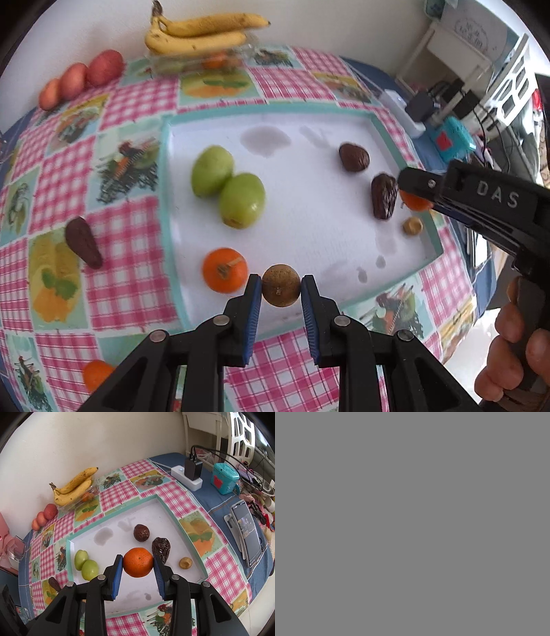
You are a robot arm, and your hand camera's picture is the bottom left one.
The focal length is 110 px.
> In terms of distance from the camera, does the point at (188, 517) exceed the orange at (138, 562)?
yes
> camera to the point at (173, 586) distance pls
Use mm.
69
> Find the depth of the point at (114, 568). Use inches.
3.4
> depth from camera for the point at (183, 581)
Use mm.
68
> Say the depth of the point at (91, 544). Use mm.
264
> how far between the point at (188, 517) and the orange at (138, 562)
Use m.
0.196
